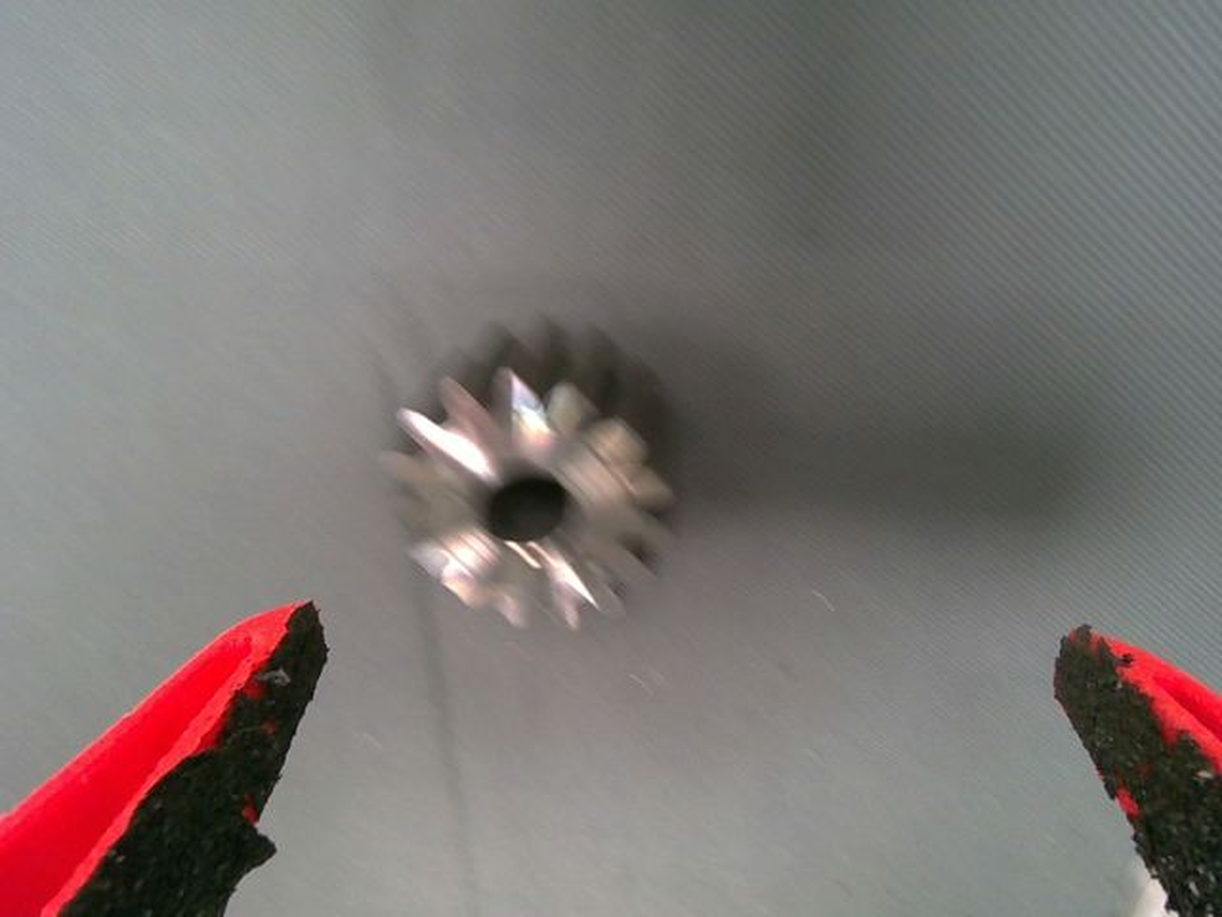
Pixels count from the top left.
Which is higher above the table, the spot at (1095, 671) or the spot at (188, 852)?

spot at (188, 852)

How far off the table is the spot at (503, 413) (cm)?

1.8

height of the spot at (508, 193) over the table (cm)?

0.0

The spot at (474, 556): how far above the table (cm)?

2.2

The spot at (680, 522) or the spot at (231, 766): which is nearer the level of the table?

spot at (680, 522)

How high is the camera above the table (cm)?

11.9

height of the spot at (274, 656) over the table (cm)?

5.9

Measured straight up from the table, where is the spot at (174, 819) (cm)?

8.1

